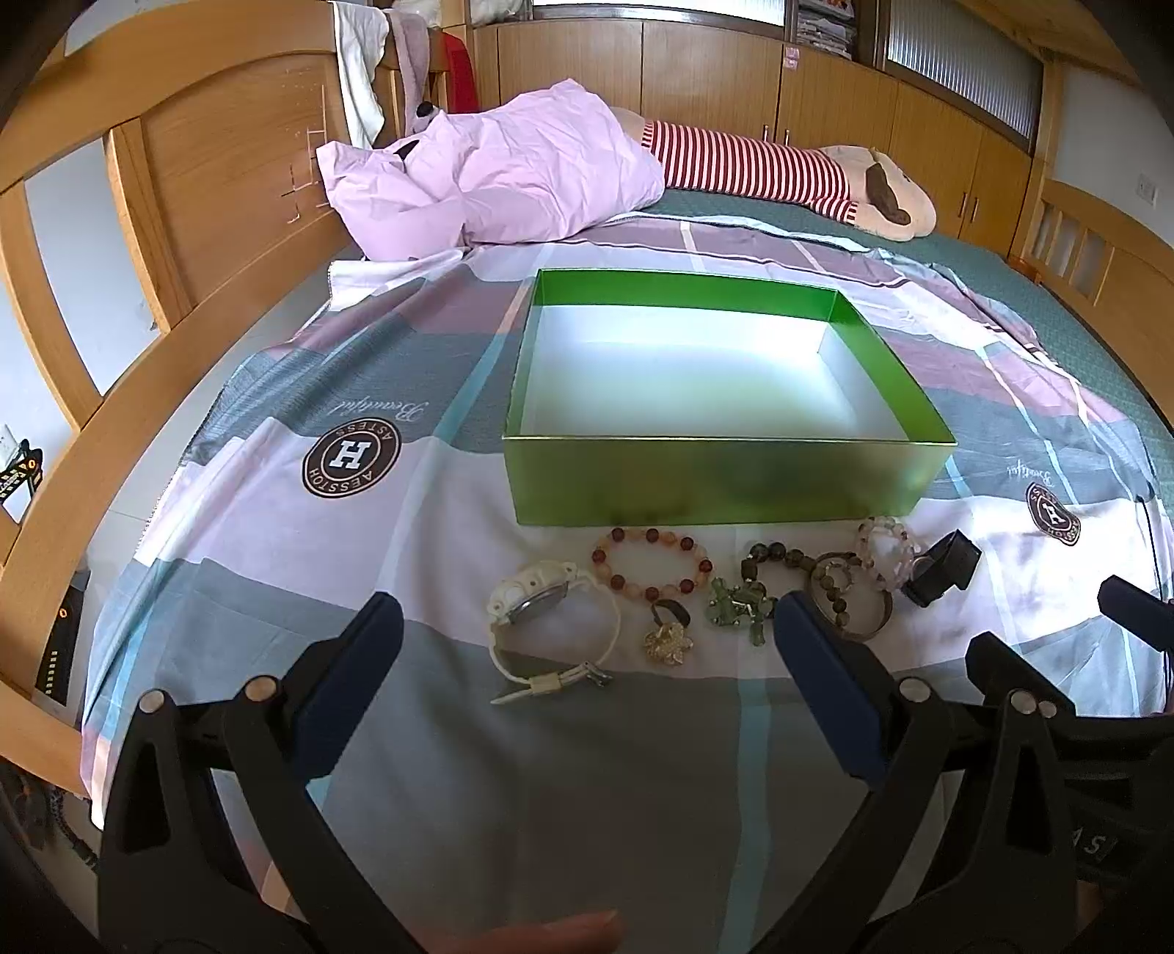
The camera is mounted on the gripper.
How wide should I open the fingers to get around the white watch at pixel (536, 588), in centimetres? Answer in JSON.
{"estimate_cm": 6.7}
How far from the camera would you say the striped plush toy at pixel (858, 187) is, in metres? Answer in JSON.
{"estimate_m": 0.770}
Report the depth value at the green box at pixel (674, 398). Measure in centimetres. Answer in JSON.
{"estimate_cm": 34.4}
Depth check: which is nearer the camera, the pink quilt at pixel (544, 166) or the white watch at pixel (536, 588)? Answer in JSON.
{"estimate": "white watch"}
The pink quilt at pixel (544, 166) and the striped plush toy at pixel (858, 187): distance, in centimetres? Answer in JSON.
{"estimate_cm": 77.2}
